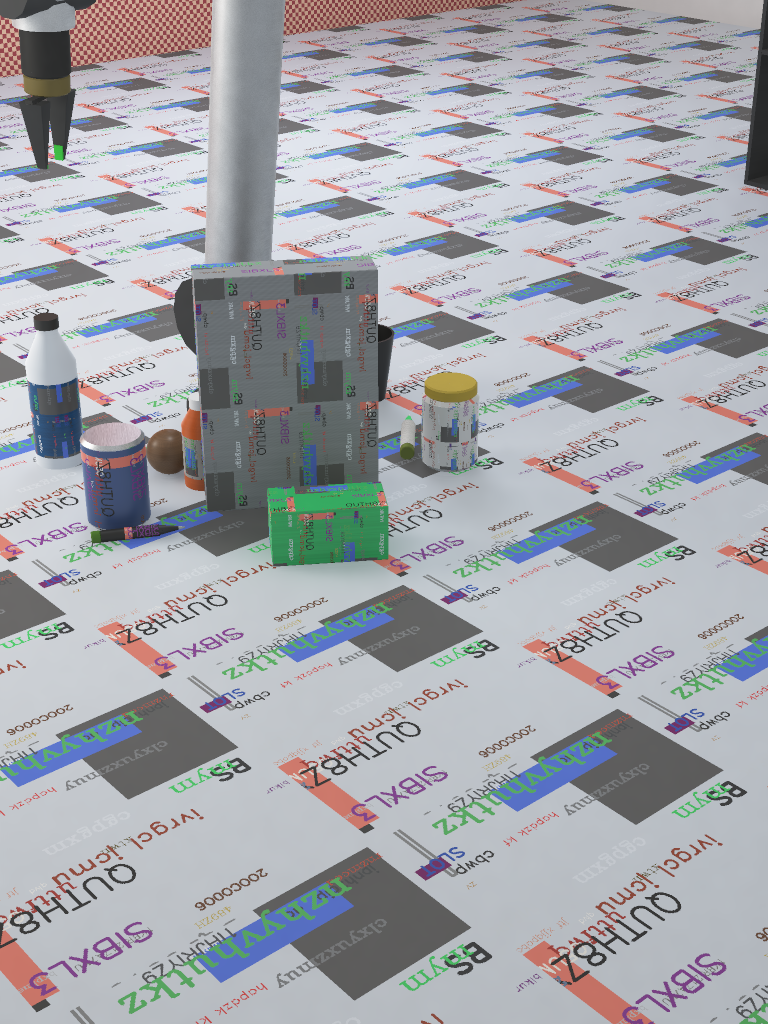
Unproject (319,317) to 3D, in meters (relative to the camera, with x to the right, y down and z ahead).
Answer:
(-0.073, -0.221, 1.736)

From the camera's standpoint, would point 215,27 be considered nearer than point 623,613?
No

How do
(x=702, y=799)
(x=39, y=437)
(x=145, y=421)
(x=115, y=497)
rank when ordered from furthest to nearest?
(x=145, y=421), (x=39, y=437), (x=115, y=497), (x=702, y=799)

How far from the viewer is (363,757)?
1.39m

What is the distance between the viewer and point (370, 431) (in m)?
1.81

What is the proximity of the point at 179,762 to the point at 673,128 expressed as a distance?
258.6 centimetres

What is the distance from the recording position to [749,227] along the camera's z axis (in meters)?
2.85

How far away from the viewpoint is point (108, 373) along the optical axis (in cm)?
221.4

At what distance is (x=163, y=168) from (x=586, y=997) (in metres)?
2.45

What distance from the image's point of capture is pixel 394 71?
413.8 cm

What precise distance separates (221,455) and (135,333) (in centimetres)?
63.4

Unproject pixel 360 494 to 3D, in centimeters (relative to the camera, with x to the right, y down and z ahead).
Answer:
(-2.6, -2.0, 171.5)

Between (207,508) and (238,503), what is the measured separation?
1.47 inches

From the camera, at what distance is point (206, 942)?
1.18 meters

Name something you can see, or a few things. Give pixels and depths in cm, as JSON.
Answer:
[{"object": "box", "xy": [327, 523], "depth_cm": 168.9}]

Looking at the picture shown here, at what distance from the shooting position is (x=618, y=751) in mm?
1398

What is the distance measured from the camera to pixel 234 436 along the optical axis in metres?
1.78

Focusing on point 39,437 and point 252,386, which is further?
point 39,437
